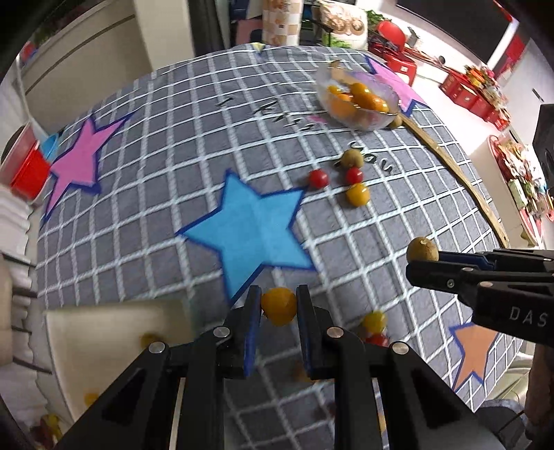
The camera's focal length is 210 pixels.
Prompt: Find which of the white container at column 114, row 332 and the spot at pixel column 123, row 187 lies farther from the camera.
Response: The spot at pixel column 123, row 187, I'd say.

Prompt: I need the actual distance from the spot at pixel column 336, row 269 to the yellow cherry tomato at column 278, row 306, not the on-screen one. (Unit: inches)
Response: Straight line: 3.9 in.

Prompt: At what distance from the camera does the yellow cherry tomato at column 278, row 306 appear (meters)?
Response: Its depth is about 0.109 m.

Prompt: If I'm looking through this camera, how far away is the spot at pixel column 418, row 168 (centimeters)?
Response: 24.2 cm from the camera.

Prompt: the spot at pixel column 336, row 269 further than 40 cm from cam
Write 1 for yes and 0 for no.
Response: 0

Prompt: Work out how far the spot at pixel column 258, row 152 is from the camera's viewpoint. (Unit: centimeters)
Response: I'd say 22.7 cm.

